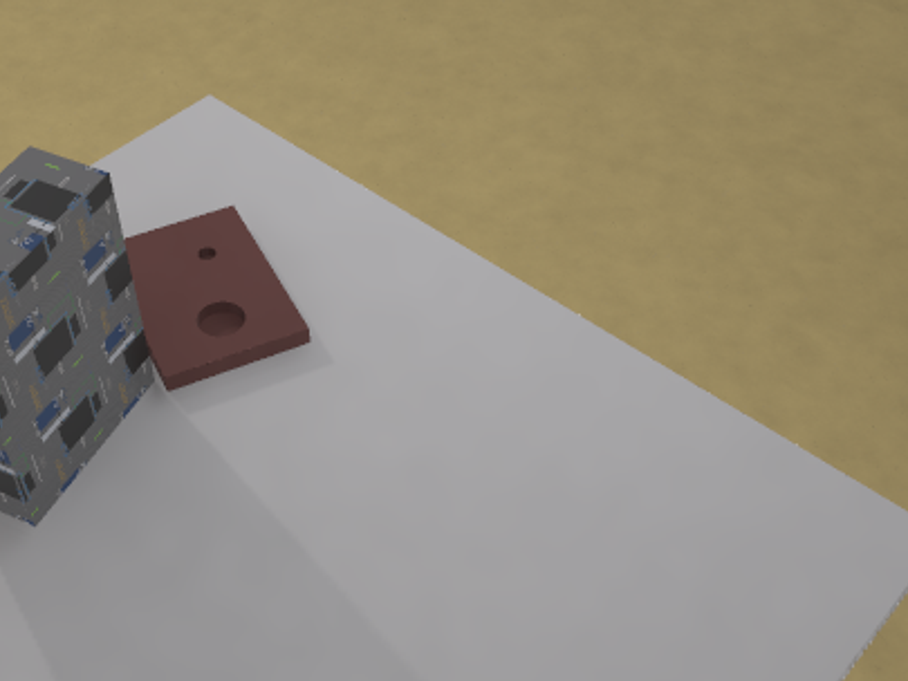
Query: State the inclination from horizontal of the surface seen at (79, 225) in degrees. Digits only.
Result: 90
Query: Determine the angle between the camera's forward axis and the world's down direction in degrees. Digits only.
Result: 43
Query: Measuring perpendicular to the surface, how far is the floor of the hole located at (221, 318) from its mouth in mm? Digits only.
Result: 13
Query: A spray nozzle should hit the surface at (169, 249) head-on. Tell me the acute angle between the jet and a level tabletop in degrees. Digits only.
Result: 90
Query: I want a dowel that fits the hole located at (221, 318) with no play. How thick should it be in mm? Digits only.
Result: 42
